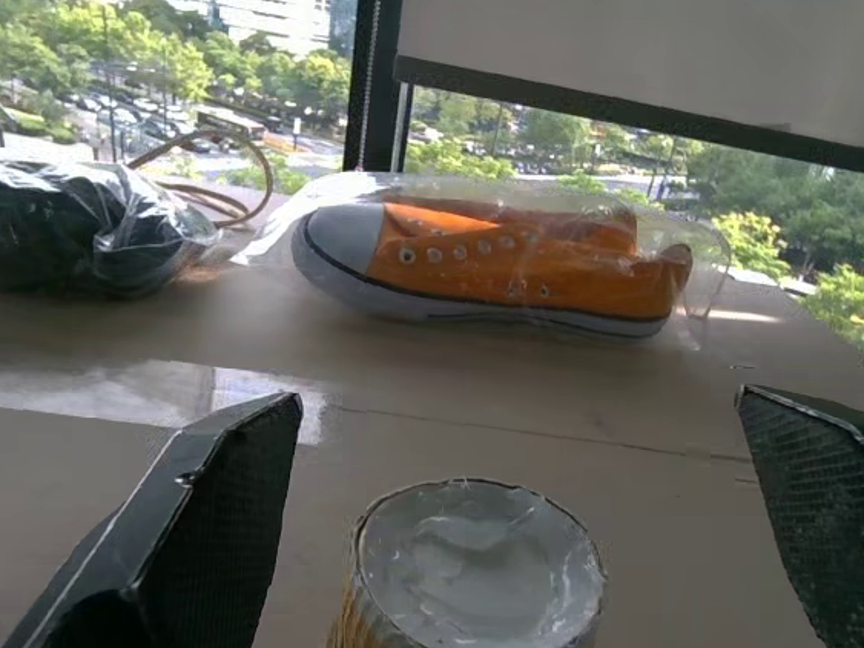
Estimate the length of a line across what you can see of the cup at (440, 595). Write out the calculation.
Real size ≈ 4.9 cm
Endpoints: (344, 595), (603, 595)
Size in the image = 603 - 344 = 259 px
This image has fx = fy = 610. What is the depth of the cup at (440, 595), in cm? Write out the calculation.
Depth = focal length · real size / size in the image = 610 · 4.9 / 259 = 11.5 cm
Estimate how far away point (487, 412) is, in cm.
30.7
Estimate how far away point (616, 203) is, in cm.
45.7
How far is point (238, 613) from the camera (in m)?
0.075
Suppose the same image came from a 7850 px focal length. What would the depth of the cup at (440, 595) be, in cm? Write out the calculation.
Depth = focal length · real size / size in the image = 7850 · 4.9 / 259 = 148.5 cm
